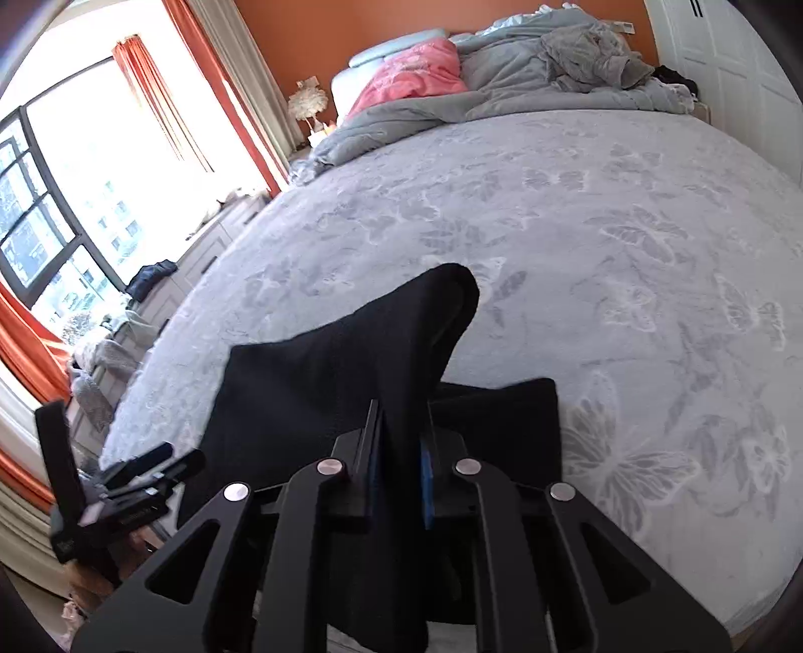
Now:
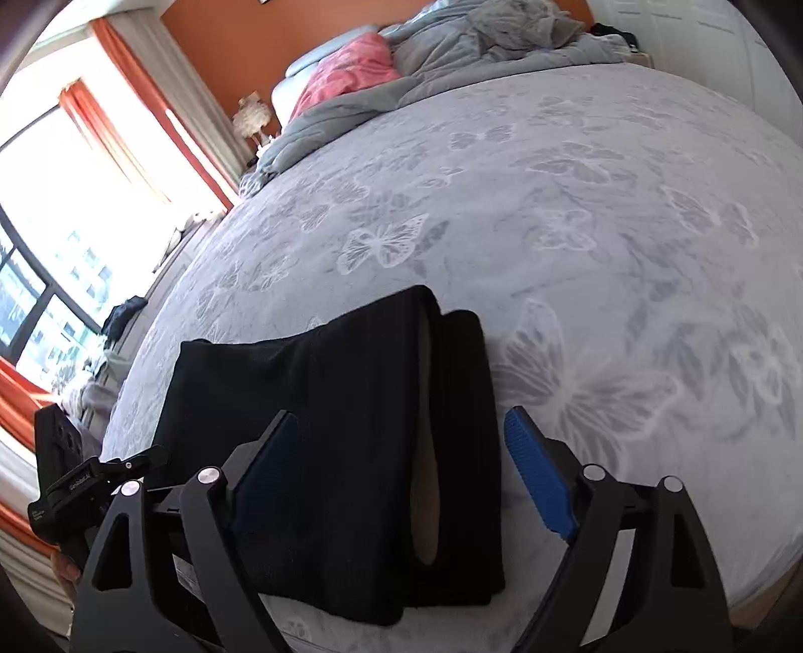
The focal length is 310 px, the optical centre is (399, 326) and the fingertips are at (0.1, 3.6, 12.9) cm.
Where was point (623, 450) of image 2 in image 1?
[647, 512]
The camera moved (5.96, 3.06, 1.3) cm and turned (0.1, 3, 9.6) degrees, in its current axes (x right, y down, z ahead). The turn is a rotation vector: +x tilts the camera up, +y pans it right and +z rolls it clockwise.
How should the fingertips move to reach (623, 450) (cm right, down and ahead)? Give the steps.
In image 1: (647, 512)
Lens distortion: too large to triangulate
Depth: about 12.2 cm
Right of the camera: about 11.8 cm
Down from the camera: about 6.5 cm
Offset = (right, down, depth) - fingertips = (11.8, 6.5, 12.2) - (0.1, 3.6, 12.9) = (11.7, 2.9, -0.7) cm
Is that point where the fingertips would close? no
